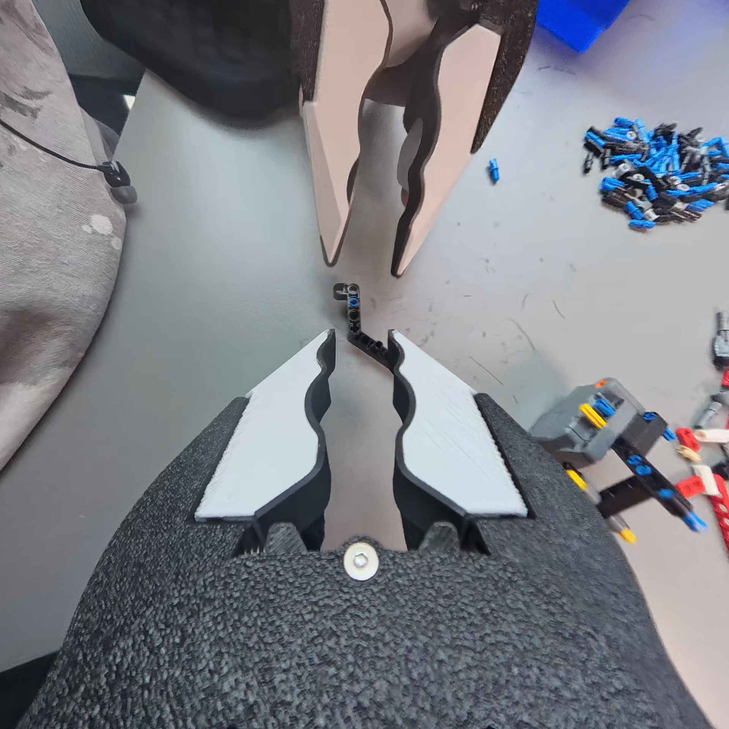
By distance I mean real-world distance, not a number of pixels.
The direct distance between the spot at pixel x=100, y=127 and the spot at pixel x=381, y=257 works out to 0.193 m.
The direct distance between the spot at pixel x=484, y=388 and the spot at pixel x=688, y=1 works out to 0.454 m.
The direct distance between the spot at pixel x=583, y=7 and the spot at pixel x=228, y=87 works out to 0.273 m.
